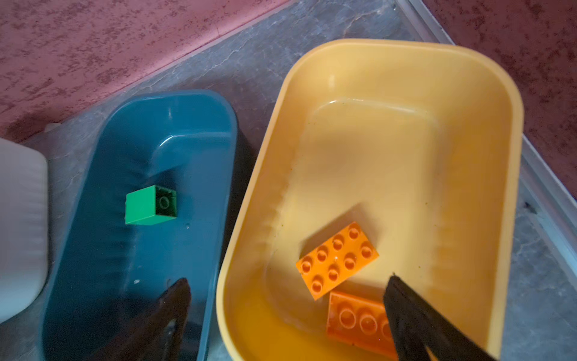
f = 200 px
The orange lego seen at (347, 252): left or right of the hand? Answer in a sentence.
To line up with the orange lego seen at (347, 252), the gripper must shift right.
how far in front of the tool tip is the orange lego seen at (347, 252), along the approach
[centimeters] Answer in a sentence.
Counting only the direction the gripper points, the orange lego seen at (347, 252) is ahead of the jaw tips by 6.1 cm.
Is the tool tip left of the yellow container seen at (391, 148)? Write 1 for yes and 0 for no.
1
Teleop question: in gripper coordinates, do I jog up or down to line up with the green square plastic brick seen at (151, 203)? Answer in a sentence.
For pointing at the green square plastic brick seen at (151, 203), the required vertical shift in the gripper frame is down.
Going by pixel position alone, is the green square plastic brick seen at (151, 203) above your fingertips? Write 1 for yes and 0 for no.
1.
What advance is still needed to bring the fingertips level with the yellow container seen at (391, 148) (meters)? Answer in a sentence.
Moving straight along its axis, the tool tip reaches the level of the yellow container seen at (391, 148) after 0.126 m.
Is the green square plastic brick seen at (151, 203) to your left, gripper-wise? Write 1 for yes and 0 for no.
1
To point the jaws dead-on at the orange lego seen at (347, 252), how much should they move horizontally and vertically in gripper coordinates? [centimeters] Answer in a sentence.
To center the orange lego seen at (347, 252) on the tool axis, the gripper moves 5.4 cm to the right and 4.2 cm down.
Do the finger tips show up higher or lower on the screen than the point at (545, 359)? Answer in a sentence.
The finger tips are higher in the photo.
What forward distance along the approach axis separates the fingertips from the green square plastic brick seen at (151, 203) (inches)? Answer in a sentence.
Counting only the direction the gripper points, the green square plastic brick seen at (151, 203) is ahead of the jaw tips by 4.7 in.
